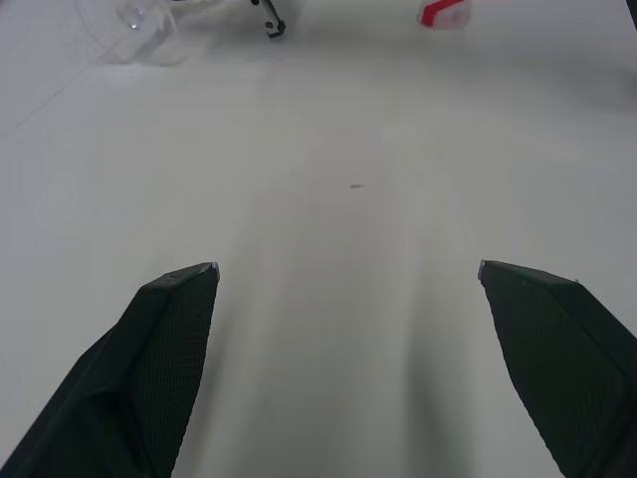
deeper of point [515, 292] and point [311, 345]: point [311, 345]
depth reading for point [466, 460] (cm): 13.2
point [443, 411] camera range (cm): 14.3
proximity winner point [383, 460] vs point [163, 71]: point [383, 460]
